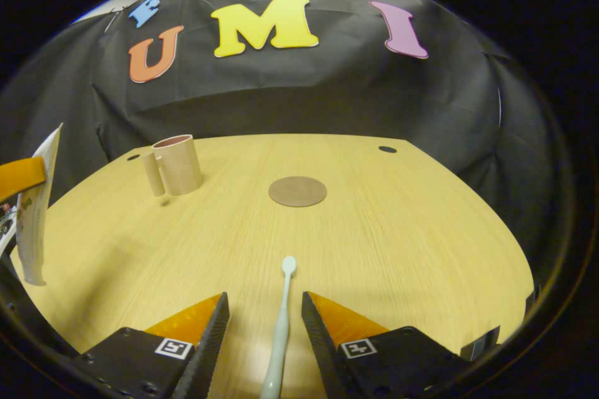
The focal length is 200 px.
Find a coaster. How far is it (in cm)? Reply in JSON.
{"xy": [298, 191], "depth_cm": 33.3}
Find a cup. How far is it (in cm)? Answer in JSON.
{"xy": [178, 164], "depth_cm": 31.0}
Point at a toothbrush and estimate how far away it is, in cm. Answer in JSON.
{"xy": [280, 332], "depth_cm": 13.4}
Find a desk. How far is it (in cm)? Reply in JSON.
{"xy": [399, 256], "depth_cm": 19.7}
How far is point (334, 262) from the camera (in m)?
0.206
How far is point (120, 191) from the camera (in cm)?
39.4
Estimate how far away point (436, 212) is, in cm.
25.1
